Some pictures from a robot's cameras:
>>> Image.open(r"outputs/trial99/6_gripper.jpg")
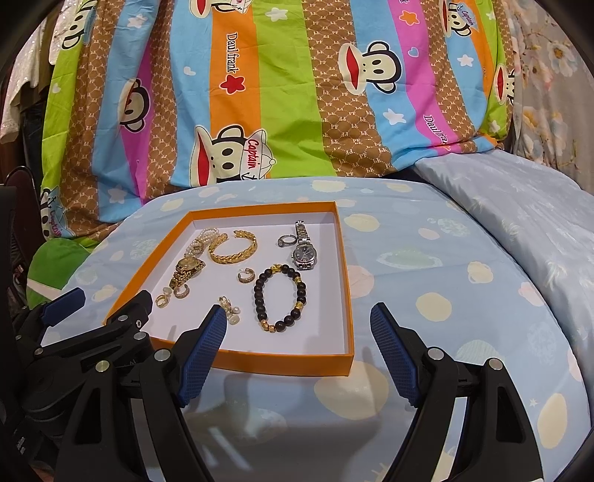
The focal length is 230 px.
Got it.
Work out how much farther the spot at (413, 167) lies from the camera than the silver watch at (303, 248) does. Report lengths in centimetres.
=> That's about 21.5 cm.
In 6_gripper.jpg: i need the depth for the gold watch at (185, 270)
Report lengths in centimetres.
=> That's 22.8 cm.
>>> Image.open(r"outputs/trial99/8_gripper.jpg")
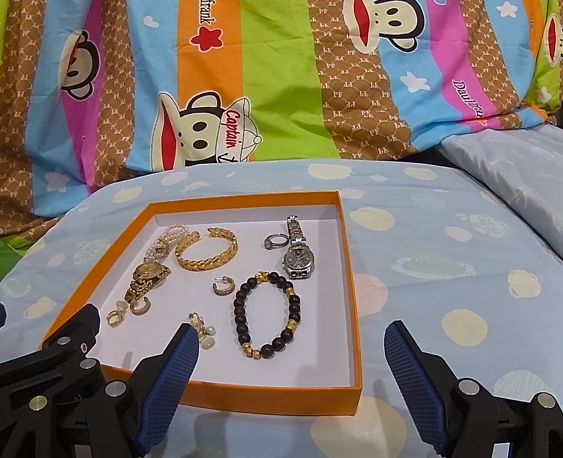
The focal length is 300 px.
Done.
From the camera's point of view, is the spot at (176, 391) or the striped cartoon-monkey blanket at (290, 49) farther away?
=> the striped cartoon-monkey blanket at (290, 49)
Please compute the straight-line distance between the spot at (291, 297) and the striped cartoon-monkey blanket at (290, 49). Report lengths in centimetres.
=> They're about 52.1 cm apart.
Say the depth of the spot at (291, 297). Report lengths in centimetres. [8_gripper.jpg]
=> 20.3 cm from the camera.
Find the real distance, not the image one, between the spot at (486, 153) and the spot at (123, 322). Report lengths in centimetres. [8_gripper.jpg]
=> 51.4 cm or so.
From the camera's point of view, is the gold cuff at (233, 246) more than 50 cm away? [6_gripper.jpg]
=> Nope.
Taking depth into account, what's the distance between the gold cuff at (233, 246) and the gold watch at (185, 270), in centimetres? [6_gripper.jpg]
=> About 6.9 cm apart.
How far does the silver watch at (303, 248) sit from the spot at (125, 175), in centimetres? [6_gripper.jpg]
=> Somewhere around 61.5 cm.
